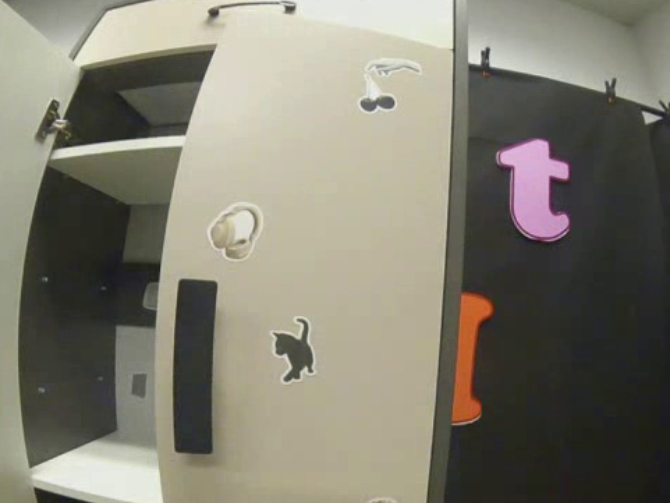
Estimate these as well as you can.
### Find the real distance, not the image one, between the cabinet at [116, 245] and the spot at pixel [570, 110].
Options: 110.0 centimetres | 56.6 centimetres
110.0 centimetres

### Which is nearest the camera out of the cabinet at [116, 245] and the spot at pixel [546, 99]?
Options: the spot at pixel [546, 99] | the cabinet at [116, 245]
the cabinet at [116, 245]

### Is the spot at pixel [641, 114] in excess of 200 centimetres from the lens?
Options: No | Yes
No

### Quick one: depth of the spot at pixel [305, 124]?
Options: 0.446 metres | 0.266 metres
0.446 metres

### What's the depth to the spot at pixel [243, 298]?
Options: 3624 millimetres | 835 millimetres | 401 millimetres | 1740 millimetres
401 millimetres

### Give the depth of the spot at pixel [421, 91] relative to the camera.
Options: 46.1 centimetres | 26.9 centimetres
46.1 centimetres

